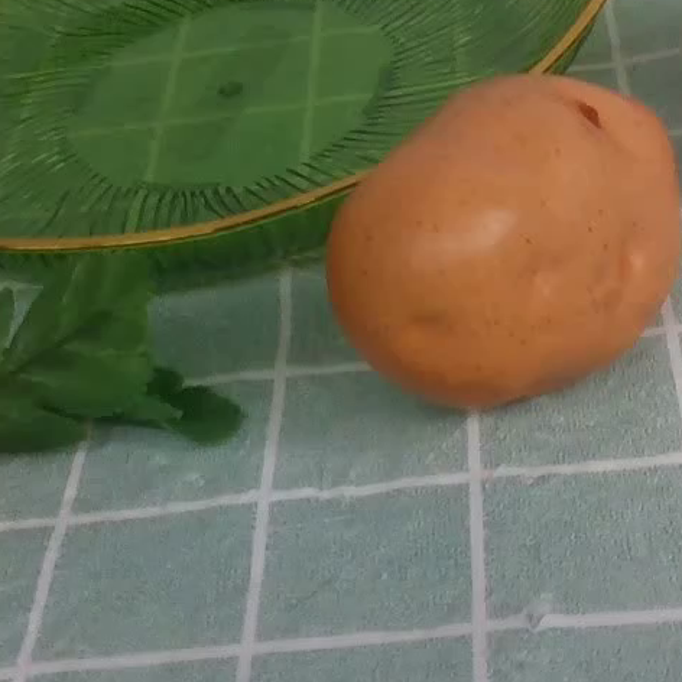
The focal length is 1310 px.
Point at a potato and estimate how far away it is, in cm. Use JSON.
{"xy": [500, 236], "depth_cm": 26.1}
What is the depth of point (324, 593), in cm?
27.5
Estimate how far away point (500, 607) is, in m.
0.265
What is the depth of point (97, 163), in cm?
40.6
